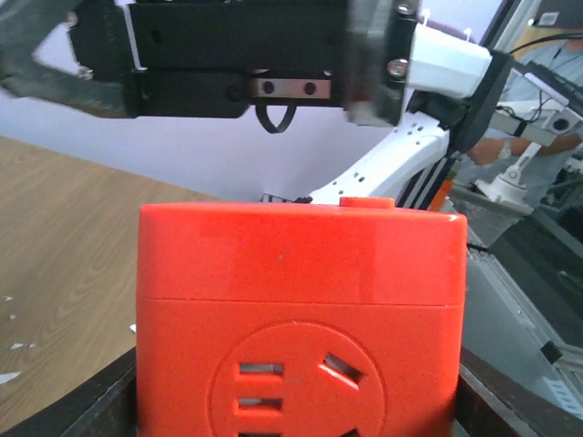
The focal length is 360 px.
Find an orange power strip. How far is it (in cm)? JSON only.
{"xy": [294, 320], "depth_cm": 6.1}
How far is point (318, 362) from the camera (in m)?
0.06
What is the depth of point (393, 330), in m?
0.06
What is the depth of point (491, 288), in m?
0.75
